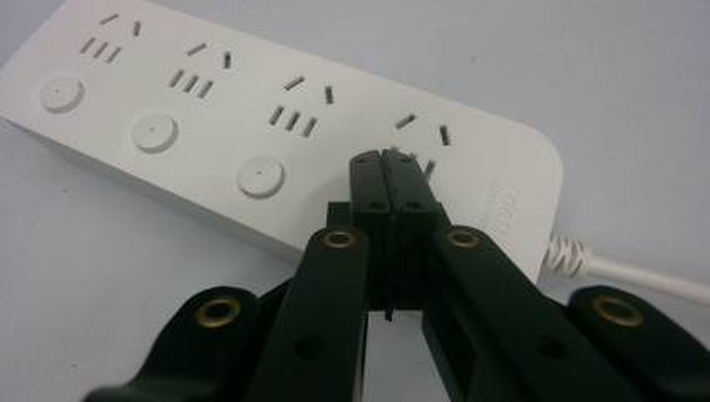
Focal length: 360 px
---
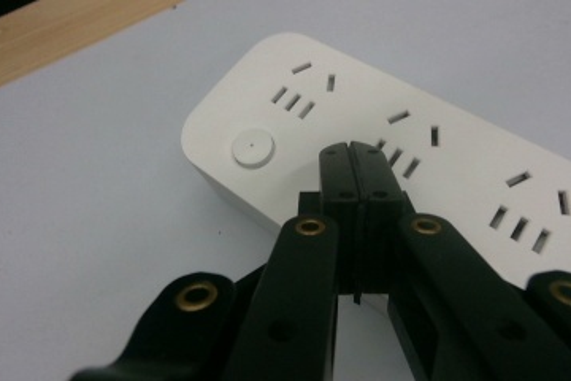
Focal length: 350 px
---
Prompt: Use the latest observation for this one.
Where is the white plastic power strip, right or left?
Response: right

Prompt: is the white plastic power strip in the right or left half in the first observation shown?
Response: left

